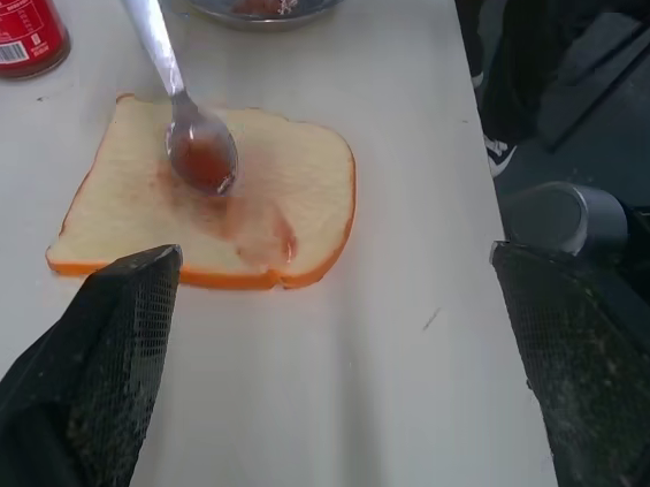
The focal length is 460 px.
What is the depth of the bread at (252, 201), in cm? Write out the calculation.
Actual span ~ 13.4 cm
Edge pixels: (82, 183), (354, 212)
Span in the image = sqrt((354 - 82)**2 + (212 - 183)**2) = 274 px
Depth = focal length * actual span / span in the image = 460 * 13.4 / 274 = 22.5 cm
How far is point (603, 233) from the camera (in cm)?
35.0
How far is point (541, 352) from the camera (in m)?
0.08
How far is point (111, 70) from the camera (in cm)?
28.2
